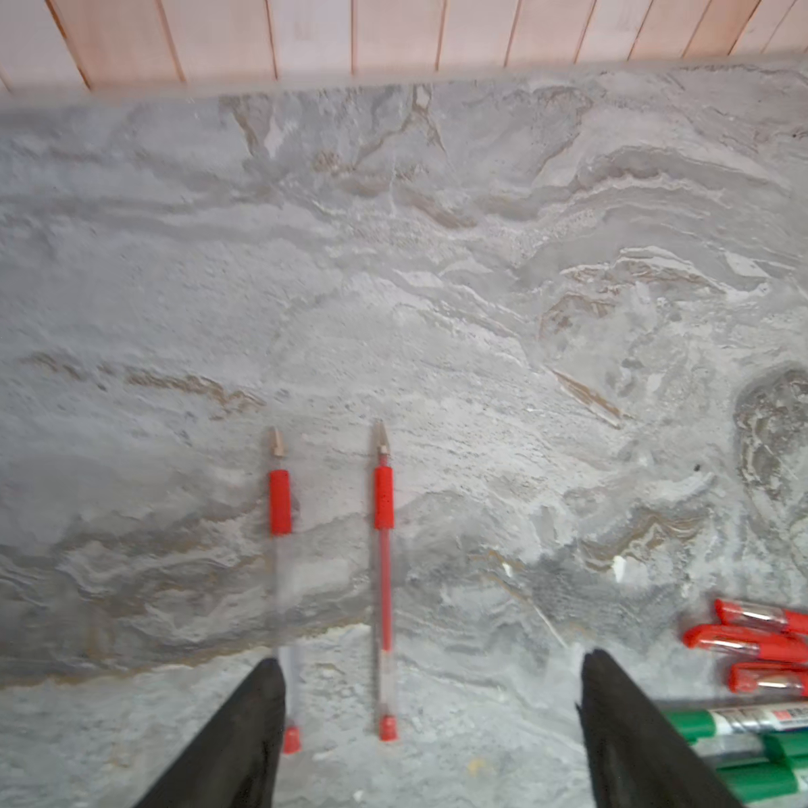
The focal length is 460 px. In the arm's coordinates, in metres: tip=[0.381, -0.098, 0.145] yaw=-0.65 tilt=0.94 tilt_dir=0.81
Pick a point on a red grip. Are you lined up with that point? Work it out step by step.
Red grip: at (280, 491)
Going straight down, the gripper lands at: (393, 664)
Offset right in the image ~ -0.058 m
Offset up in the image ~ 0.069 m
Image right, in the arm's axes = (cos(yaw), sin(yaw)) = (cos(-0.65), sin(-0.65)) = (0.796, -0.605)
Image up, in the arm's axes = (-sin(yaw), cos(yaw)) = (0.605, 0.796)
Move = offset right * image right + offset up * image up = -0.058 * (0.796, -0.605) + 0.069 * (0.605, 0.796) = (-0.004, 0.090) m
Target = tip + move = (0.381, -0.098) + (-0.004, 0.090) = (0.377, -0.008) m
Distance to move = sqrt((-0.004)**2 + 0.090**2) = 0.090 m
Lined up (within 0.02 m)? 0.090 >= 0.02, so no
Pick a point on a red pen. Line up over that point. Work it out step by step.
Red pen: at (736, 640)
Going straight down, the gripper lands at: (393, 664)
Offset right in the image ~ 0.170 m
Offset up in the image ~ 0.009 m
Image right, in the arm's axes = (cos(yaw), sin(yaw)) = (cos(-0.65), sin(-0.65)) = (0.796, -0.605)
Image up, in the arm's axes = (-sin(yaw), cos(yaw)) = (0.605, 0.796)
Move = offset right * image right + offset up * image up = 0.170 * (0.796, -0.605) + 0.009 * (0.605, 0.796) = (0.141, -0.096) m
Target = tip + move = (0.381, -0.098) + (0.141, -0.096) = (0.522, -0.194) m
Distance to move = sqrt(0.141**2 + (-0.096)**2) = 0.171 m
Already lined up (within 0.02 m)? 0.171 >= 0.02, so no
